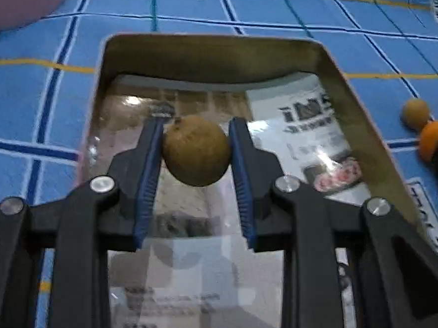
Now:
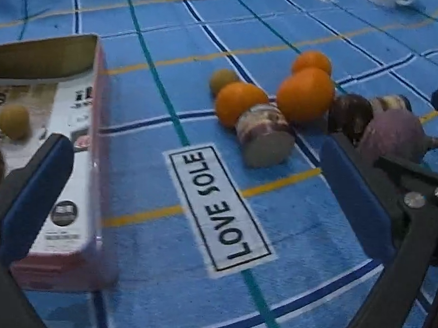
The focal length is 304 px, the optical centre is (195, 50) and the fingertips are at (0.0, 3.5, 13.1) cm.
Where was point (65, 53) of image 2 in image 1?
[260, 54]
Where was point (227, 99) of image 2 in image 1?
[432, 135]
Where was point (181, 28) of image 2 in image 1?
[344, 32]
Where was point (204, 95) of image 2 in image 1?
[399, 123]
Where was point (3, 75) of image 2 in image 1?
[160, 73]
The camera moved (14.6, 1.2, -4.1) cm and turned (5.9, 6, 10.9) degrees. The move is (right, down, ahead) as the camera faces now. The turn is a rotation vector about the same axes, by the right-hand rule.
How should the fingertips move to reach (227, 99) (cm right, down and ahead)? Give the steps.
Match in image 1: (432, 135)
Lens distortion: too large to triangulate
Depth ≈ 21.3 cm
Right of the camera = (x − centre x) × depth ÷ focal length = (227 − 195) × 21.3 ÷ 304 = 2.2 cm
Down from the camera = (y − centre y) × depth ÷ focal length = (99 − 50) × 21.3 ÷ 304 = 3.4 cm
Offset = (right, down, depth) − fingertips = (2.2, 3.4, 21.3) − (0.0, 3.5, 13.1) = (2.2, -0.1, 8.2) cm
Would the fingertips close on that exact spot? no
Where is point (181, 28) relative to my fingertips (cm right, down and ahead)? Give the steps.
Match in image 1: (344, 32)
Lens distortion: too large to triangulate
Depth ≈ 36.4 cm
Right of the camera = (x − centre x) × depth ÷ focal length = (181 − 195) × 36.4 ÷ 304 = -1.7 cm
Down from the camera = (y − centre y) × depth ÷ focal length = (28 − 50) × 36.4 ÷ 304 = -2.6 cm
Offset = (right, down, depth) − fingertips = (-1.7, -2.6, 36.4) − (0.0, 3.5, 13.1) = (-1.7, -6.1, 23.3) cm
Would the fingertips close on that exact spot? no
